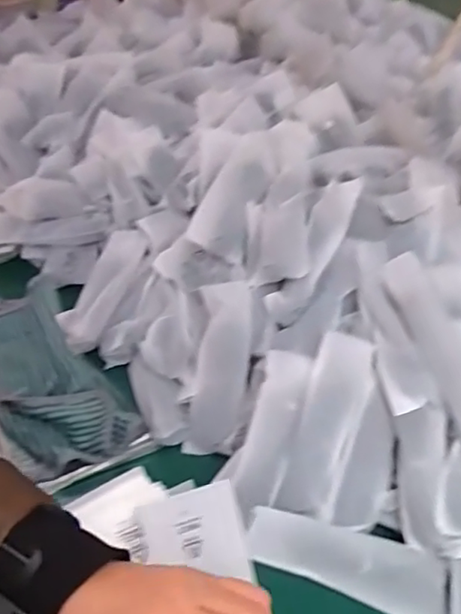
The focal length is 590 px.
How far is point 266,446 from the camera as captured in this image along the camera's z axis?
0.486 m

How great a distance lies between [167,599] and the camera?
0.327 meters

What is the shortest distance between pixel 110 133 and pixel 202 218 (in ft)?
0.595

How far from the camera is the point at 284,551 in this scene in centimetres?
44.7

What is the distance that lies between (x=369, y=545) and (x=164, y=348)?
0.766ft

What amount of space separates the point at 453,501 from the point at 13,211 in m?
0.496

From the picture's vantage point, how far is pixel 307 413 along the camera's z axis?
1.613 ft

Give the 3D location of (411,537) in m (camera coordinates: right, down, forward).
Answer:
(0.137, 0.175, 0.460)

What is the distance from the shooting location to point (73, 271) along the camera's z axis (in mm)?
618

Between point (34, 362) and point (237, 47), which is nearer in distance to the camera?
point (34, 362)

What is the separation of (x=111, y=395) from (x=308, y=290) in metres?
0.200

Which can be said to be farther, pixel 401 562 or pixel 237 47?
pixel 237 47

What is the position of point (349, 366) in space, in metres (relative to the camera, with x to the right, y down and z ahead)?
(0.099, 0.049, 0.495)

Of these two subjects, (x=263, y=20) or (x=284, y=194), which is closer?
(x=284, y=194)

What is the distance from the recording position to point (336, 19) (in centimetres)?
94.2

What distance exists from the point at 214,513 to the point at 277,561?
0.066m

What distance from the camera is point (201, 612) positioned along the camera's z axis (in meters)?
0.324

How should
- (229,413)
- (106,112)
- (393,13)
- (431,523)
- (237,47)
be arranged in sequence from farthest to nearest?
(393,13) > (237,47) > (106,112) > (229,413) > (431,523)

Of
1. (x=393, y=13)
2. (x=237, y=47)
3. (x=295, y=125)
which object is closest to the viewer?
(x=295, y=125)

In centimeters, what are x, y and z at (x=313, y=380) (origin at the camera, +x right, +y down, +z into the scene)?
(6.9, 6.1, 49.6)

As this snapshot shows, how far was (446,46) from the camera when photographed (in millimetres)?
781

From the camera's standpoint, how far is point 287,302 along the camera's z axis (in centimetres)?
52.6

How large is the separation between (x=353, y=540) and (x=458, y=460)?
103 mm
